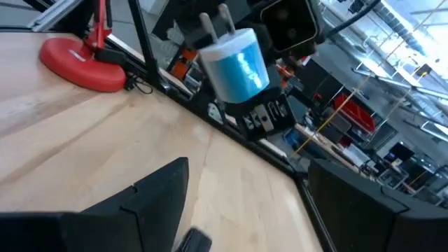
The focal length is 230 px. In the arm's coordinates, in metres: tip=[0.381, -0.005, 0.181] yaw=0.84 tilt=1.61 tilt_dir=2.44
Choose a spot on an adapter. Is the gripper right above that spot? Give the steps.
Adapter: at (234, 59)
Where the gripper would land: below the image
Error right in the image ≈ -0.033 m
Error up in the image ≈ 0.027 m
Image right, in the arm's axes = (cos(yaw), sin(yaw)) = (cos(0.84), sin(0.84)) = (0.667, 0.745)
Image up, in the arm's axes = (-sin(yaw), cos(yaw)) = (-0.745, 0.667)
Move = error right × image right + error up × image up = -0.033 × (0.667, 0.745) + 0.027 × (-0.745, 0.667) = (-0.042, -0.007) m
Goal = tip + move = (0.381, -0.005) + (-0.042, -0.007) = (0.339, -0.012) m
Distance to move = √((-0.042)² + (-0.007)²) = 0.043 m
Lined up (within 0.02 m)? 0.043 ≥ 0.02, so no
